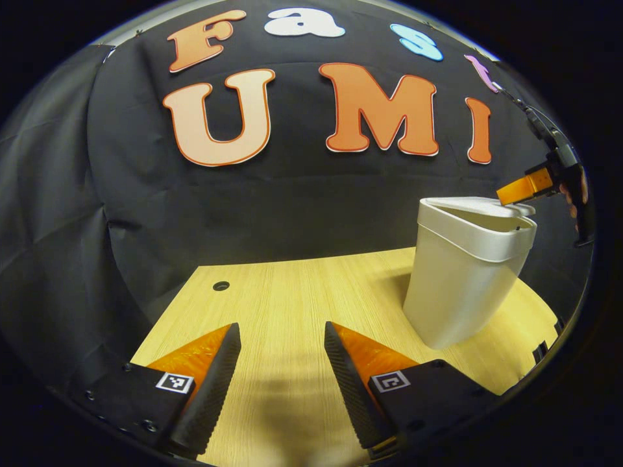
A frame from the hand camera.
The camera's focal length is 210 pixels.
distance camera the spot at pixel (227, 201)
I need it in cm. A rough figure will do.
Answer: I'd say 52 centimeters.
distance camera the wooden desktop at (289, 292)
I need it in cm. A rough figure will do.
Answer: I'd say 52 centimeters.
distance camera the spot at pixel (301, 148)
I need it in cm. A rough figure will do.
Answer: I'd say 48 centimeters.
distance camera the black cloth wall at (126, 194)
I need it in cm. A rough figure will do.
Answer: I'd say 40 centimeters.
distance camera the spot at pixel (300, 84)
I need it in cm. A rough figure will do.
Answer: I'd say 39 centimeters.
